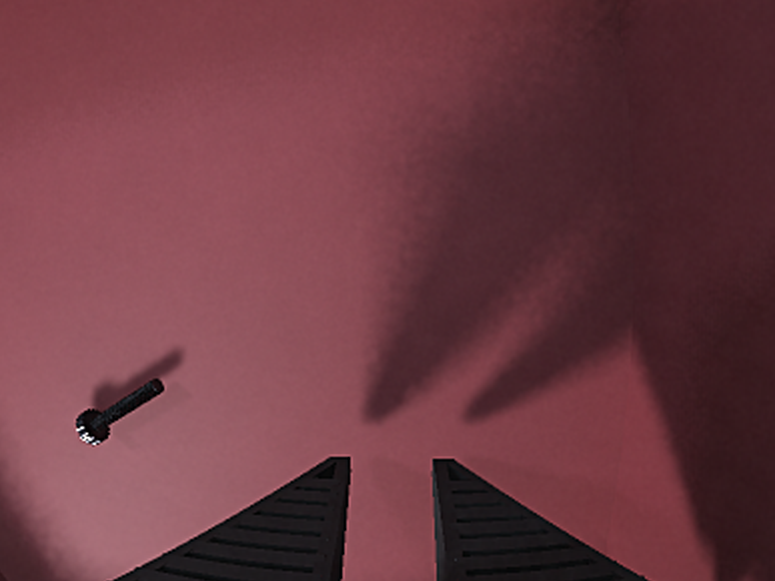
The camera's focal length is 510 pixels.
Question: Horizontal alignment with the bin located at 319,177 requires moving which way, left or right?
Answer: left

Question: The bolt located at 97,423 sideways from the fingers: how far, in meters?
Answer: left: 0.077 m

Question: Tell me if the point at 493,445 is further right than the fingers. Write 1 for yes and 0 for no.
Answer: 1

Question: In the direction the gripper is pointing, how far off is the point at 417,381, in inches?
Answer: ~0.4 in

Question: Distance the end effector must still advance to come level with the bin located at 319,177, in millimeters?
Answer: ~10 mm

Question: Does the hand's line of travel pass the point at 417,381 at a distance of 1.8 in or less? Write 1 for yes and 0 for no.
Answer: 1

